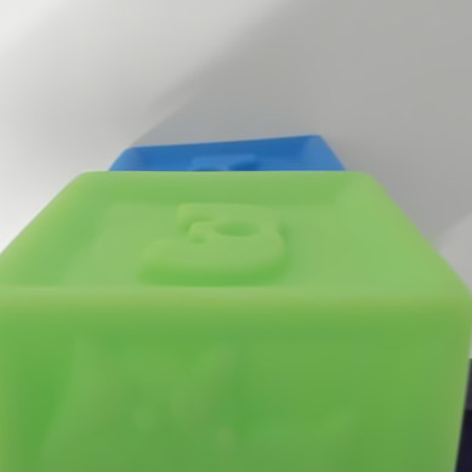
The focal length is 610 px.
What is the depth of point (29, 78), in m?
0.160
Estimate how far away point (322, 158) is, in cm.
15.0
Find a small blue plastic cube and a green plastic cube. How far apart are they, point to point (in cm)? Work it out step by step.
Small blue plastic cube: pixel (297, 153), depth ≈ 15.3 cm
Green plastic cube: pixel (211, 335), depth ≈ 7.2 cm
Difference across the image ≈ 3.5 cm
Depth difference = 15.3 - 7.2 = 8.1 cm
Distance = sqrt(difference across the image^2 + depth difference^2) = sqrt(3.5^2 + 8.1^2) = 8.8 cm
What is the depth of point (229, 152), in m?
0.157
